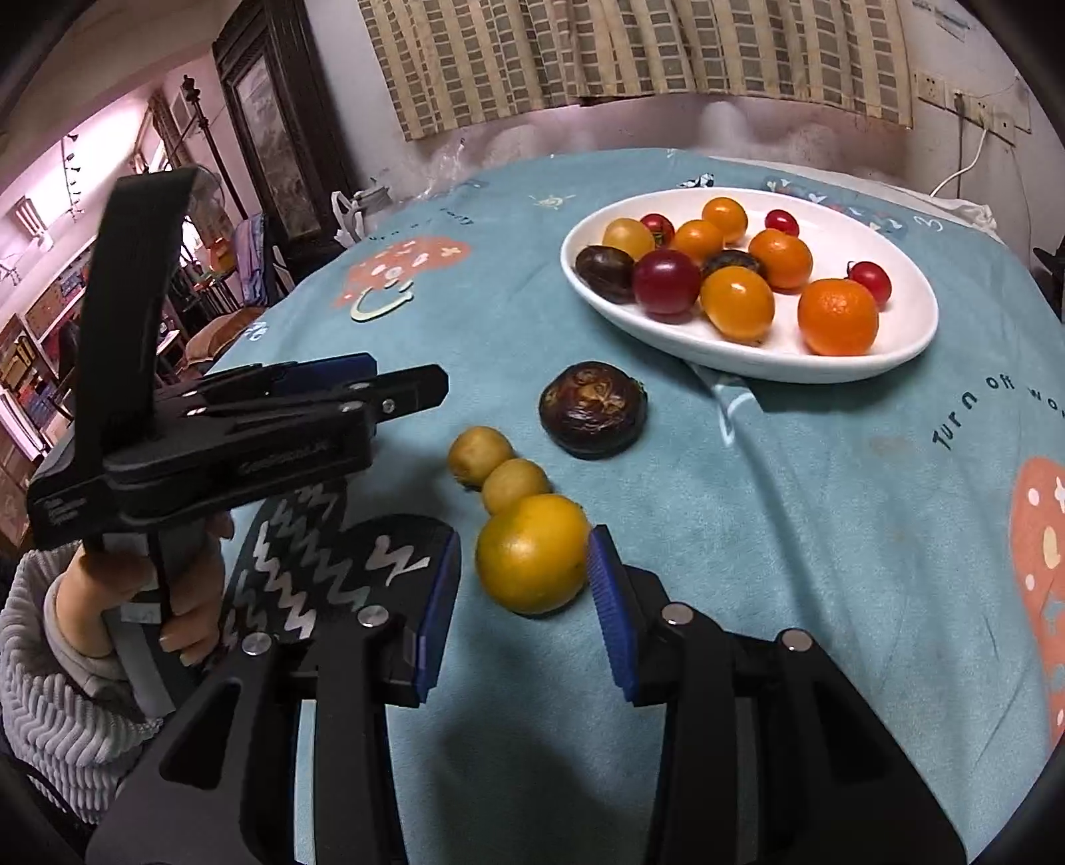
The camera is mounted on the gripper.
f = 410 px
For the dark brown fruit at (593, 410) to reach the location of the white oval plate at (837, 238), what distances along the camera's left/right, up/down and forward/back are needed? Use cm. 22.1 centimeters right, 14.6 centimeters up and 6.2 centimeters forward
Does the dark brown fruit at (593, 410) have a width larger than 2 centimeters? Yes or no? yes
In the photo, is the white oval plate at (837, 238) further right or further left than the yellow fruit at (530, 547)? right
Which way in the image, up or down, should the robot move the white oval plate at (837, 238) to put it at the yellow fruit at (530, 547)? down
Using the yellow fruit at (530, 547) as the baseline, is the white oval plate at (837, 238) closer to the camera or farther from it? farther
